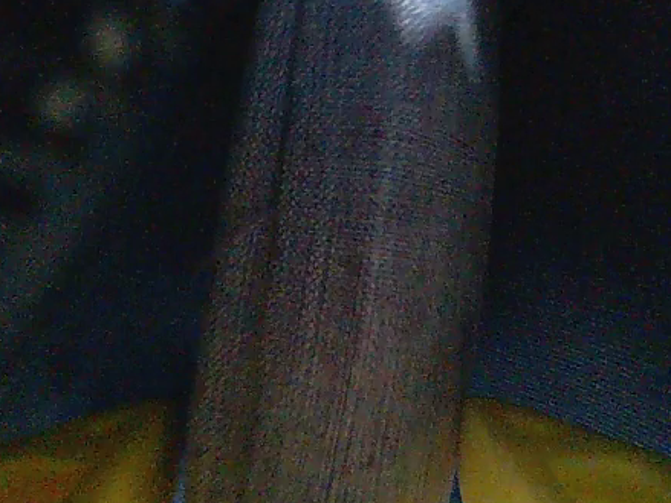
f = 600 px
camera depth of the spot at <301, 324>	8.6 cm
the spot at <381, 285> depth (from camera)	8.7 cm
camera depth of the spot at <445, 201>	9.3 cm
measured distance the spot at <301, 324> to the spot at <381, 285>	1.3 cm
